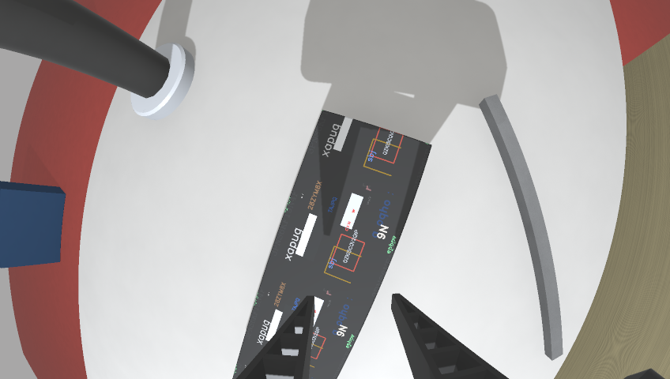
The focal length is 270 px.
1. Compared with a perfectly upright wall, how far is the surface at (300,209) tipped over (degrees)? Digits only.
90
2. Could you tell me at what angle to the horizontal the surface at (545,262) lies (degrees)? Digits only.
1
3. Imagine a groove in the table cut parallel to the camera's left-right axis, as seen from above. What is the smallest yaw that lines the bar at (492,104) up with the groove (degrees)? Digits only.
71
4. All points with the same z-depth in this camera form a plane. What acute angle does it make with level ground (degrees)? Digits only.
11
